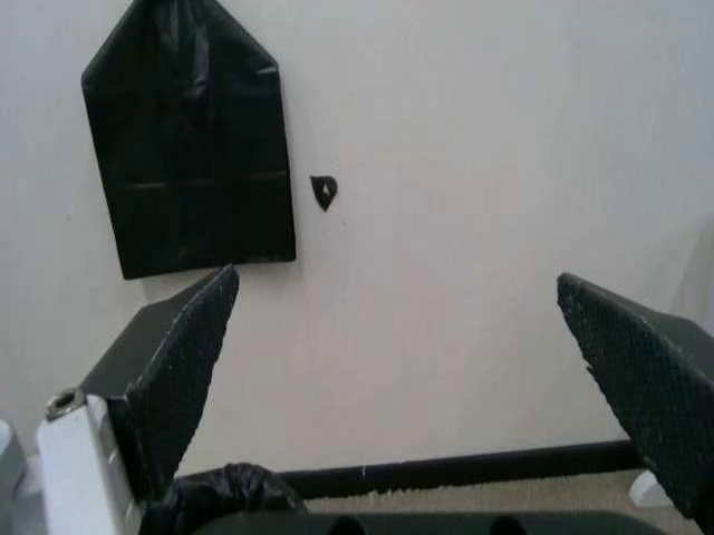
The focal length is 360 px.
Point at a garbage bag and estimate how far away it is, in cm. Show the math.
Location: (182, 88)
Edge pixels: (94, 143), (282, 122)
Size in pixels = sqrt((282 - 94)^2 + (143 - 122)^2) = 189 px
True size ≈ 30.1 cm
Depth = focal length * true size / size in pixels = 360 * 30.1 / 189 = 57.3 cm
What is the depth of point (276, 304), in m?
0.688
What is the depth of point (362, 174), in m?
0.634
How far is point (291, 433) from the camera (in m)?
0.751
